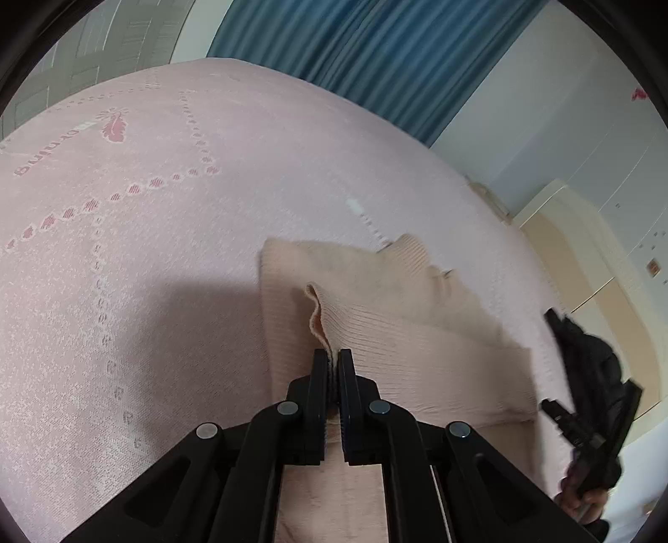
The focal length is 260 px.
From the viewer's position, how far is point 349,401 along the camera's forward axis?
0.079m

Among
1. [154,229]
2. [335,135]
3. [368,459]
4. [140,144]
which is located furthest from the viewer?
[335,135]

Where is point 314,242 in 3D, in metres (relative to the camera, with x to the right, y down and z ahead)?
(-0.018, -0.028, 0.242)

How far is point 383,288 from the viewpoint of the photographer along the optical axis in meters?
0.243

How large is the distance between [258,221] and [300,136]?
291 mm

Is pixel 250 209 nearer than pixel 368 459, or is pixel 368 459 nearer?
pixel 368 459

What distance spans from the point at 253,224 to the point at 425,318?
194 mm

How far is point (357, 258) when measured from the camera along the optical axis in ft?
0.829

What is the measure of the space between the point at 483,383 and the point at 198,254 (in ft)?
0.990

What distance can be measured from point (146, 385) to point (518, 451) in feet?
1.267

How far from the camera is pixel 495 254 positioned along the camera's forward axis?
635mm

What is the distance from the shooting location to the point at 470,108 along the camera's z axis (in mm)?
1577

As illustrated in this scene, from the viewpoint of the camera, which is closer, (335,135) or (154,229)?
(154,229)

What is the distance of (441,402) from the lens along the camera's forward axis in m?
0.186

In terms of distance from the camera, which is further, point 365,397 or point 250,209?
point 250,209

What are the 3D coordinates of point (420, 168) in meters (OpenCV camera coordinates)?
(0.280, -0.340, 0.763)

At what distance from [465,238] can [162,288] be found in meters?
0.585

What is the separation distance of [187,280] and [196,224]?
59mm

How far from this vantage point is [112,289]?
124 mm

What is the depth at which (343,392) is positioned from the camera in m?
0.084

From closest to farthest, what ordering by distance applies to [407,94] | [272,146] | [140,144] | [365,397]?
1. [365,397]
2. [140,144]
3. [272,146]
4. [407,94]

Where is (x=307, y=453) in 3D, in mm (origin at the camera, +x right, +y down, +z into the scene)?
(-7, 51, 59)

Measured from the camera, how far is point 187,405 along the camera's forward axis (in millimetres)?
111
